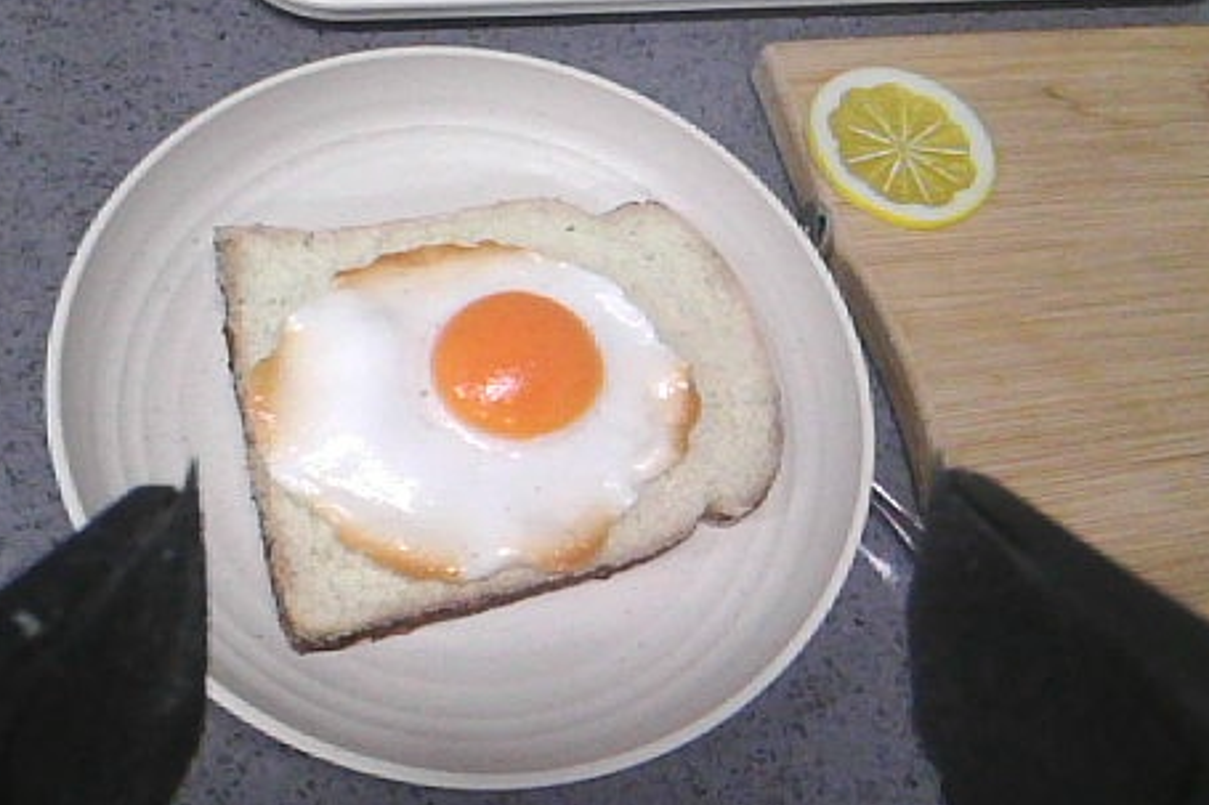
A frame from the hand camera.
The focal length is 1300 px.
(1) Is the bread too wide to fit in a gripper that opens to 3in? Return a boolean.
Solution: True
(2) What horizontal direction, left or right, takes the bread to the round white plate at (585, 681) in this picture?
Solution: Right.
